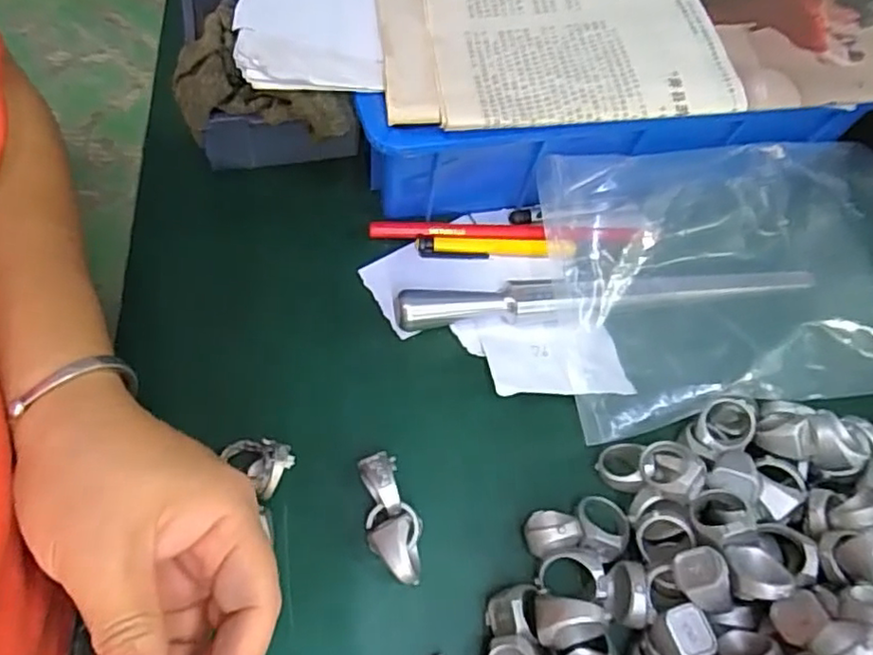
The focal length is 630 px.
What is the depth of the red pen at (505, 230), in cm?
35.7
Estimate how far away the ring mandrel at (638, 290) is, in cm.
33.0
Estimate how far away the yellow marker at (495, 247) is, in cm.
35.5
